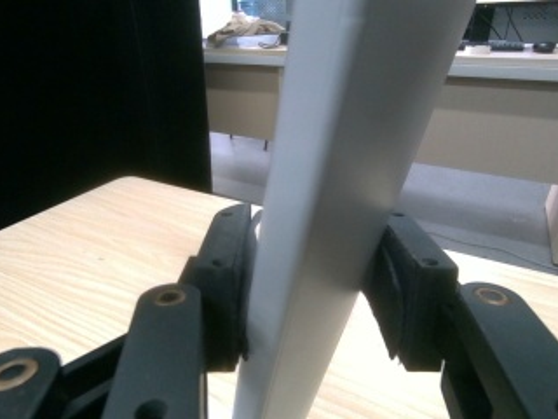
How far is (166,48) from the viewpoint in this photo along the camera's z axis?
1.204 meters

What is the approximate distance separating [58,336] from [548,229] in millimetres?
1966

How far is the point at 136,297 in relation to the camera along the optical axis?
1.284ft

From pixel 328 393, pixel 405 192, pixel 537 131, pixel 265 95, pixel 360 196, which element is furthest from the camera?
pixel 405 192

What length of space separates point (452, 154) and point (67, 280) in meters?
1.450

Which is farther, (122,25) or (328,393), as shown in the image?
(122,25)

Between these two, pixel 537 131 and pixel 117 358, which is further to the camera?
pixel 537 131

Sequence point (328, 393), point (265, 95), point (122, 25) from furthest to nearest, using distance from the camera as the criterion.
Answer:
point (265, 95), point (122, 25), point (328, 393)

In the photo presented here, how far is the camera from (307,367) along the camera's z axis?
8.6cm

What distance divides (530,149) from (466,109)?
26.6cm

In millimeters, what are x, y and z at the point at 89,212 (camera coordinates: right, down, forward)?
(-283, 4, 563)

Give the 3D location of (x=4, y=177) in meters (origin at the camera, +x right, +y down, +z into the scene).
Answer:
(-0.697, -0.082, 0.948)

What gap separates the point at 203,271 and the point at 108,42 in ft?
3.984

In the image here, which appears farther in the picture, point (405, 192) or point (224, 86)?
point (405, 192)

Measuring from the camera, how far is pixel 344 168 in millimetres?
59

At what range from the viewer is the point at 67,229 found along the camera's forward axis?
1.703ft

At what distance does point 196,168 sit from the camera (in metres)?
1.439

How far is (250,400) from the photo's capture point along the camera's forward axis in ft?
0.269

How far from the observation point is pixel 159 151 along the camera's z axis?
4.216ft

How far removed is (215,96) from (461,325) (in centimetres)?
192.7

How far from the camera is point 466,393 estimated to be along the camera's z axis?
0.069 meters

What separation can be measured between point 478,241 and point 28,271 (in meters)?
1.667

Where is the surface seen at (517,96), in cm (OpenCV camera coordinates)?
(81.5, -38.6, 129.8)
